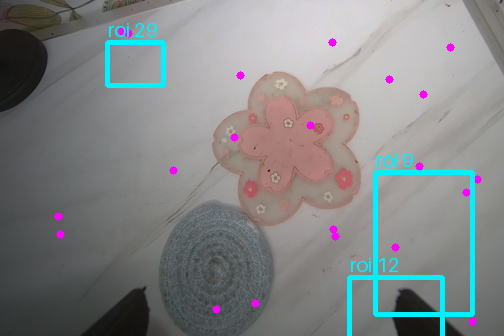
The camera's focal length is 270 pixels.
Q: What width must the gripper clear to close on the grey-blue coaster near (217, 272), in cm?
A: 10.7cm
